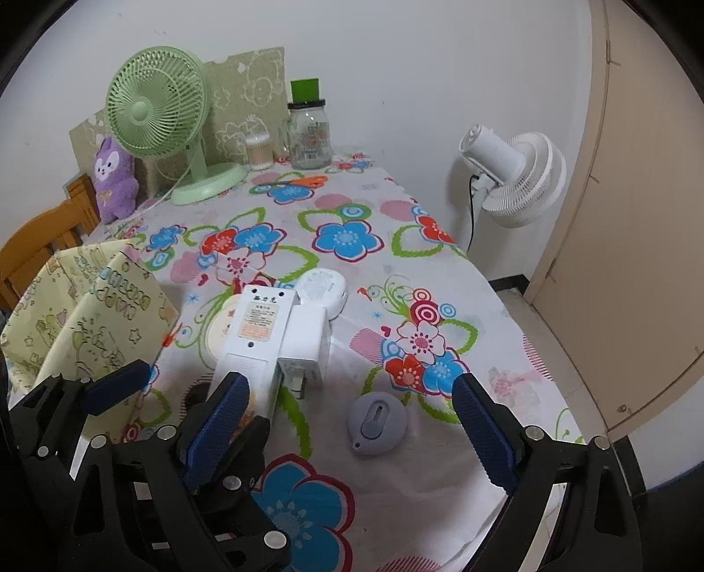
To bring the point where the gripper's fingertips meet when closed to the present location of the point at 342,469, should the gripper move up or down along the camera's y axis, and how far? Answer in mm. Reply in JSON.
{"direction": "down", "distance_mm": 67}

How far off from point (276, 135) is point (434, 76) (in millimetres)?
421

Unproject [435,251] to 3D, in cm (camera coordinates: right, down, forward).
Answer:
(9.6, -5.6, 28.9)

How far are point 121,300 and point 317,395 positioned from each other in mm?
168

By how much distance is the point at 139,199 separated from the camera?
1.615 feet

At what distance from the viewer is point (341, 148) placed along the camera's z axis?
58.1 cm

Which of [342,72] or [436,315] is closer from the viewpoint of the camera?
[436,315]

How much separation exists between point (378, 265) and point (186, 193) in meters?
0.408

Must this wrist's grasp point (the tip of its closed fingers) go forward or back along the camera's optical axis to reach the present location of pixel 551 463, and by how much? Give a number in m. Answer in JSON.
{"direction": "back", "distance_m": 0.081}

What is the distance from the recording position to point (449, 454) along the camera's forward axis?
0.473 ft

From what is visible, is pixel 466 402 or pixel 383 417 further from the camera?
pixel 383 417

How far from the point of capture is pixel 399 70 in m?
0.460

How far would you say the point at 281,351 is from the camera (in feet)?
0.544

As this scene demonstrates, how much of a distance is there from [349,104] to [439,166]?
0.314m

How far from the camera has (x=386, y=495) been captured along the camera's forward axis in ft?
0.429

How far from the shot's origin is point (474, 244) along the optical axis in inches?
37.70

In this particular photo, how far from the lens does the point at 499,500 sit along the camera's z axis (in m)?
0.117

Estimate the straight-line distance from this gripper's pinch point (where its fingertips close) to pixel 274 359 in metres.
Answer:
0.064

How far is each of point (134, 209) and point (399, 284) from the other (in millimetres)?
604

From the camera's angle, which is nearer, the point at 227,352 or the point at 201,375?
the point at 227,352

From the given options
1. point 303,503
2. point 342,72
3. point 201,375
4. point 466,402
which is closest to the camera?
point 466,402

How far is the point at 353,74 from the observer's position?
0.456 metres

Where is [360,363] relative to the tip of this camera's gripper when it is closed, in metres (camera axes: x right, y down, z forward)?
(0.007, 0.009, 0.067)

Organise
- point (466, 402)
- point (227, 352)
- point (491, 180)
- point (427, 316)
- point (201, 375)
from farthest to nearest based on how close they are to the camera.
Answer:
point (491, 180) > point (427, 316) > point (201, 375) > point (227, 352) > point (466, 402)

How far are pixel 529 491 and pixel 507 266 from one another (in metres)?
1.261

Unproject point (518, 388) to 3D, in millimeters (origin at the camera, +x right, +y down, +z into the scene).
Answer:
(131, 68, 172)

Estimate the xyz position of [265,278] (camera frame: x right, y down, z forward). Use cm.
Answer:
(-8.5, -2.3, 26.4)
